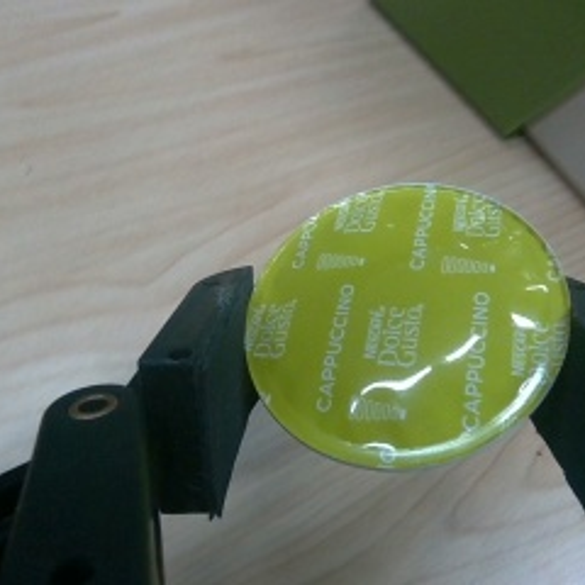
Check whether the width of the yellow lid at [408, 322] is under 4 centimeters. no
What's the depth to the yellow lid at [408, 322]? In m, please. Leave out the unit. 0.084
